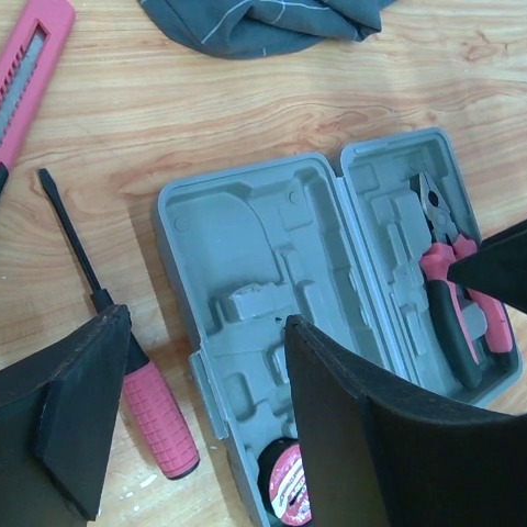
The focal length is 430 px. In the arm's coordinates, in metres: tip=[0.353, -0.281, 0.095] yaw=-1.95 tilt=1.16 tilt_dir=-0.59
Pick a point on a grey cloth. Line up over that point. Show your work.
Grey cloth: at (219, 27)
Where the gripper would land: (138, 335)
Error right in the picture ≈ 0.027 m
Error up in the picture ≈ 0.173 m
Picture right, in the arm's axes = (cos(yaw), sin(yaw)) = (cos(-1.95), sin(-1.95)) = (-0.370, -0.929)
Picture up, in the arm's axes = (-sin(yaw), cos(yaw)) = (0.929, -0.370)
Move = error right × picture right + error up × picture up = 0.027 × (-0.370, -0.929) + 0.173 × (0.929, -0.370) = (0.151, -0.089) m
Target = tip + move = (0.353, -0.281) + (0.151, -0.089) = (0.504, -0.370) m
Distance to move = √(0.151² + (-0.089)²) = 0.175 m
Lined up already (within 0.02 m)? 0.175 ≥ 0.02, so no
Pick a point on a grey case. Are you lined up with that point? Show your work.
Grey case: at (265, 242)
Where the gripper would land: (138, 335)
Error right in the picture ≈ 0.072 m
Error up in the picture ≈ 0.059 m
Picture right, in the arm's axes = (cos(yaw), sin(yaw)) = (cos(-1.95), sin(-1.95)) = (-0.370, -0.929)
Picture up, in the arm's axes = (-sin(yaw), cos(yaw)) = (0.929, -0.370)
Move = error right × picture right + error up × picture up = 0.072 × (-0.370, -0.929) + 0.059 × (0.929, -0.370) = (0.028, -0.089) m
Target = tip + move = (0.353, -0.281) + (0.028, -0.089) = (0.381, -0.370) m
Distance to move = √(0.028² + (-0.089)²) = 0.093 m
Lined up (within 0.02 m)? 0.093 ≥ 0.02, so no
